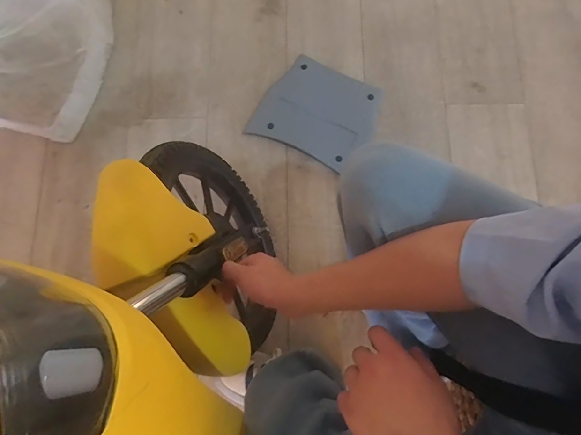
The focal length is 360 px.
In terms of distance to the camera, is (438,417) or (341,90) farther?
(341,90)

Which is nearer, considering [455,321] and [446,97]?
[455,321]

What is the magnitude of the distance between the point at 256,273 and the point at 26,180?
0.74m

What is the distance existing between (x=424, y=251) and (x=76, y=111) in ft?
2.82

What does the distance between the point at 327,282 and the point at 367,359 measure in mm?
89

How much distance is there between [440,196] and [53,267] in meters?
0.81

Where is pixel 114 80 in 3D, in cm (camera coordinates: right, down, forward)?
(-44.5, -34.8, 90.2)

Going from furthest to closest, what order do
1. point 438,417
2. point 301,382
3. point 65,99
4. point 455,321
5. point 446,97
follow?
point 446,97
point 65,99
point 301,382
point 455,321
point 438,417

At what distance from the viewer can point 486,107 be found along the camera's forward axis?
0.89 m

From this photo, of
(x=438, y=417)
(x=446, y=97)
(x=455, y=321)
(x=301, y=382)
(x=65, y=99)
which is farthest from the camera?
(x=446, y=97)

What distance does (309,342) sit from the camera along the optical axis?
2.560 feet

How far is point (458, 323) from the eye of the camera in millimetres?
388

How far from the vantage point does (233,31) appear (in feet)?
3.04

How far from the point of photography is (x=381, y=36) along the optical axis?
962 millimetres

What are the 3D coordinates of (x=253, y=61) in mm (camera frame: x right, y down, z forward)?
(-94, -399, 913)

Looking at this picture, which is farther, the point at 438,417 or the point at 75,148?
the point at 75,148

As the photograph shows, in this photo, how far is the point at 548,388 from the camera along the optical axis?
0.34m

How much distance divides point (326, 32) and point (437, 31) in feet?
0.95

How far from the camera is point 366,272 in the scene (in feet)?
1.23

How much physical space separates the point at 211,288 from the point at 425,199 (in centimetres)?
30.2

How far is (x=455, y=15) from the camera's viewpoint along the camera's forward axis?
93.7 centimetres

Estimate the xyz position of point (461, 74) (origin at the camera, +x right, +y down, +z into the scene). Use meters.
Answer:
(0.444, -0.372, 0.925)

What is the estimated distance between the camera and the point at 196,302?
459 mm
